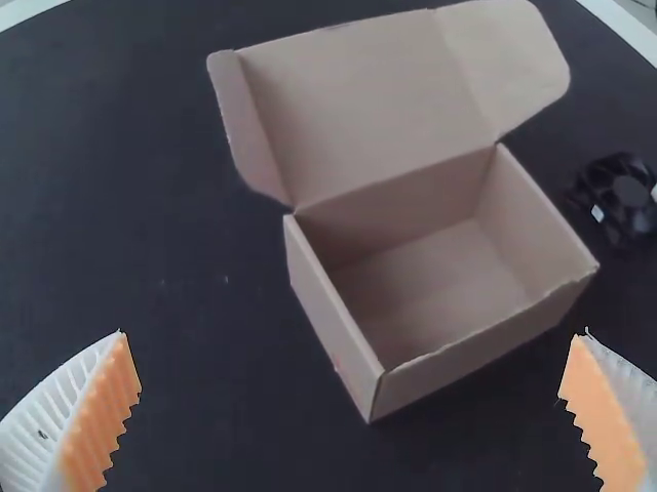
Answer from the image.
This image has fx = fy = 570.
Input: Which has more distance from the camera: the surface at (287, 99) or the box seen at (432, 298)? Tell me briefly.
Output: The box seen at (432, 298), by depth.
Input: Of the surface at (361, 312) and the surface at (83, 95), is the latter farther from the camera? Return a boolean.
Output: true
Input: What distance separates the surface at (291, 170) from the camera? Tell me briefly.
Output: The camera is 361 millimeters from the surface at (291, 170).
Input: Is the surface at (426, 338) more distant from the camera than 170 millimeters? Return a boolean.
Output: true
